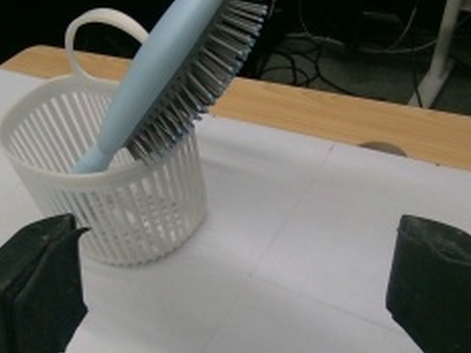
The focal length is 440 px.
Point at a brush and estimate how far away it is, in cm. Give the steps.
Pixel: (193, 53)
Edges: (133, 65), (204, 112)
Size in pixels = sqrt((204 - 133)**2 + (112 - 65)**2) = 85 px
Physical size ~ 3.8 cm
Distance from the camera = focal length * physical size / size in pixels = 440 * 3.8 / 85 = 19.7 cm
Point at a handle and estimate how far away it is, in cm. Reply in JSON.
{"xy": [100, 15], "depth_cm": 27.1}
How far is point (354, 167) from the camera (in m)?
0.35
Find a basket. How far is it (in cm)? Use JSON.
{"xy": [139, 201], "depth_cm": 26.5}
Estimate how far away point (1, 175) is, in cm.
41.8
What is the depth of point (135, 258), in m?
0.30
